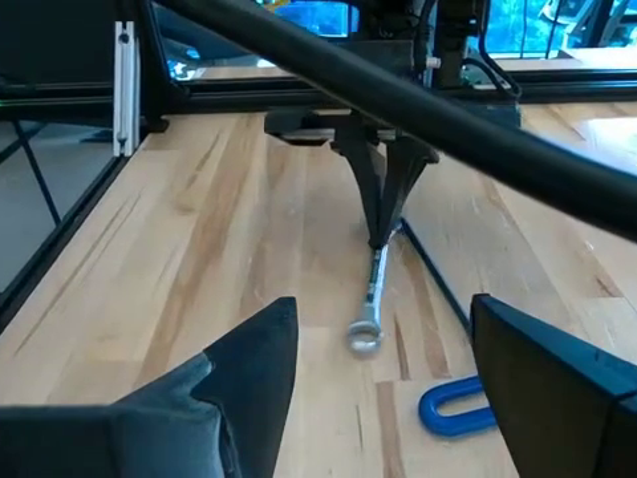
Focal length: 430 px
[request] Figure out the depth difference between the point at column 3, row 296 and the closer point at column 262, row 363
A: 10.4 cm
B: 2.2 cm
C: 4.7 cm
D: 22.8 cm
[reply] D
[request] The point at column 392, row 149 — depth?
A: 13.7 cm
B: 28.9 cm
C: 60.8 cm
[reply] B
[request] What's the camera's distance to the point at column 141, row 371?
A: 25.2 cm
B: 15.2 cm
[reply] A
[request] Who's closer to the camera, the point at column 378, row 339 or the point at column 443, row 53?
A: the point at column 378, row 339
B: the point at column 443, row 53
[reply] A
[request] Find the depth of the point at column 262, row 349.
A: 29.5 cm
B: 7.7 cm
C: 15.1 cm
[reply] B
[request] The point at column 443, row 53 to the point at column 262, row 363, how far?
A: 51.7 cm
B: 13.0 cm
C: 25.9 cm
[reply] A
